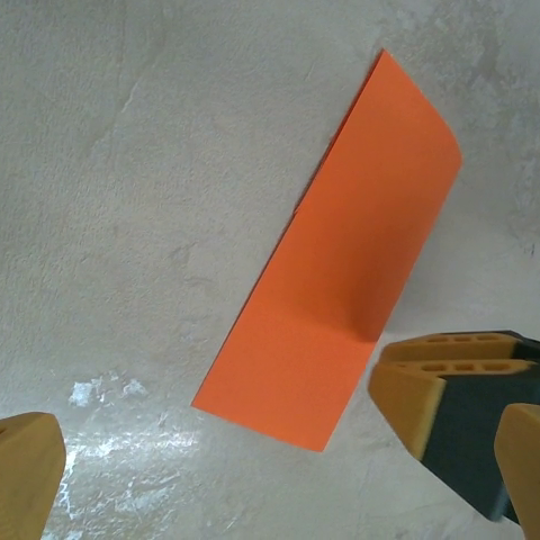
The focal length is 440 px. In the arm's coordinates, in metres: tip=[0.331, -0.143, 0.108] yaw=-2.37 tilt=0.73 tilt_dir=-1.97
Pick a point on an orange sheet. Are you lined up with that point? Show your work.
Orange sheet: at (291, 360)
Where the gripper would land if lowered straight down: (117, 322)
Offset right in the picture ~ 0.087 m
Offset up in the picture ~ -0.038 m
Picture right, in the arm's axes = (cos(yaw), sin(yaw)) = (cos(-2.37), sin(-2.37)) = (-0.717, -0.697)
Picture up, in the arm's axes = (-sin(yaw), cos(yaw)) = (0.697, -0.717)
Move = offset right * picture right + offset up * picture up = 0.087 * (-0.717, -0.697) + (-0.038) * (0.697, -0.717) = (-0.089, -0.033) m
Target = tip + move = (0.331, -0.143) + (-0.089, -0.033) = (0.242, -0.176) m
Distance to move = sqrt((-0.089)**2 + (-0.033)**2) = 0.095 m
Lined up (within 0.02 m)? 0.095 >= 0.02, so no
